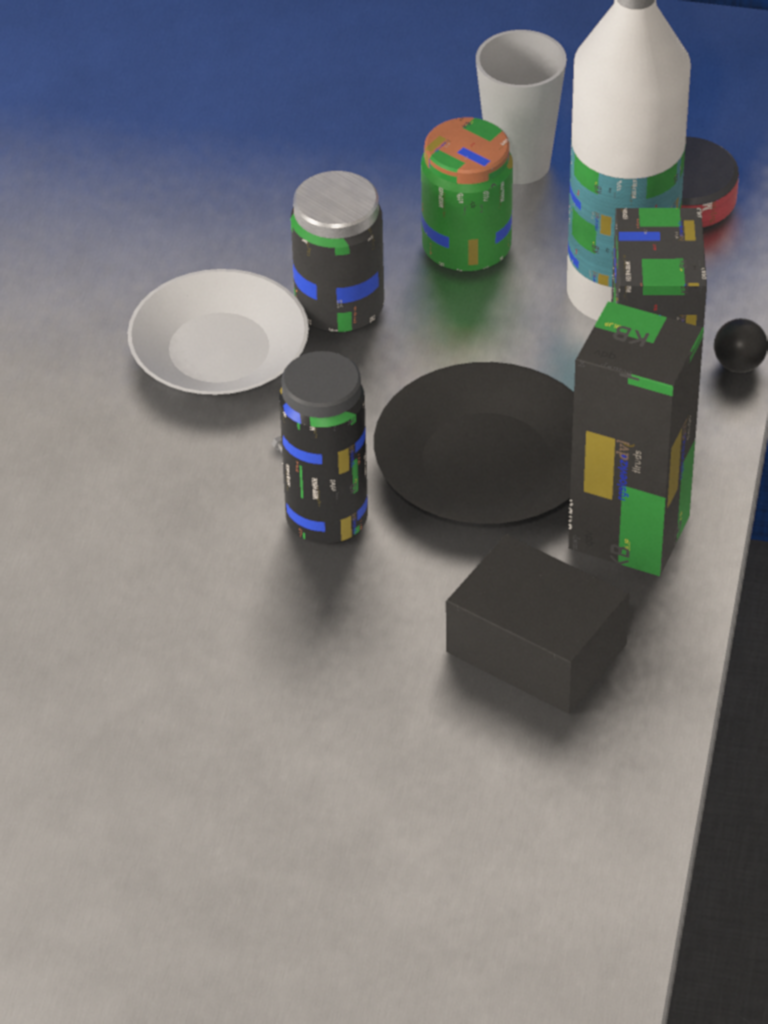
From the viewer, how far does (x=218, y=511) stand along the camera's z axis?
2496mm

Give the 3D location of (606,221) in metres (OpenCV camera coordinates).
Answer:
(0.173, -0.226, 2.552)

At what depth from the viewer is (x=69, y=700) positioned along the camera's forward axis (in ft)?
7.78

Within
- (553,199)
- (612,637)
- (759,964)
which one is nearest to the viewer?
(612,637)

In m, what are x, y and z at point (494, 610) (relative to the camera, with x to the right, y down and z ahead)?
(0.079, 0.070, 2.347)

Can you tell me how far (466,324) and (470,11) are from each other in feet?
1.31

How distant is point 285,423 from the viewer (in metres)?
2.39

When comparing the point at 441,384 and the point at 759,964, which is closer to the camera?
the point at 441,384

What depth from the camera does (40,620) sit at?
242.4 cm

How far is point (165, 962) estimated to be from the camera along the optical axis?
2.21m

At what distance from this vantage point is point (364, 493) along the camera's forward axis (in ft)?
8.05

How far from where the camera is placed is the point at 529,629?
2334mm

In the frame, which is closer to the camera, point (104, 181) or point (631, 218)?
point (631, 218)

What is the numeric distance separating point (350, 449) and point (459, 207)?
1.001 feet

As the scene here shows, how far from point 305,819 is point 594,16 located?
0.92m

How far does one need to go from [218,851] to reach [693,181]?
29.65 inches

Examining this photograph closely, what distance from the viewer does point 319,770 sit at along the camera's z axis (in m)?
2.32
